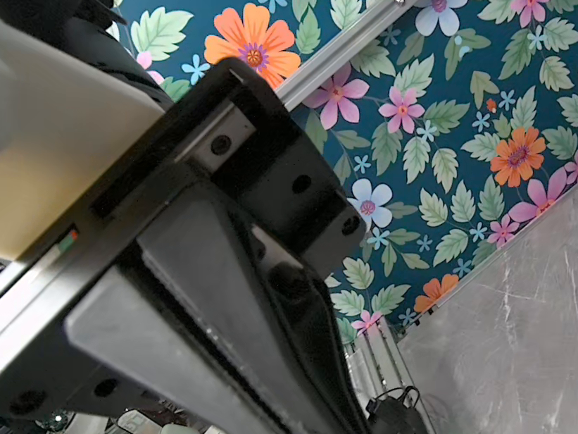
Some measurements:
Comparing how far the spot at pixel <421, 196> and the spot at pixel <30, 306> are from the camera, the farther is the spot at pixel <421, 196>.
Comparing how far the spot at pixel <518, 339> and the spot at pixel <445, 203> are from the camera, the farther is the spot at pixel <445, 203>.
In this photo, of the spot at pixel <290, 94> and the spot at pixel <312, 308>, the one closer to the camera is the spot at pixel <312, 308>.
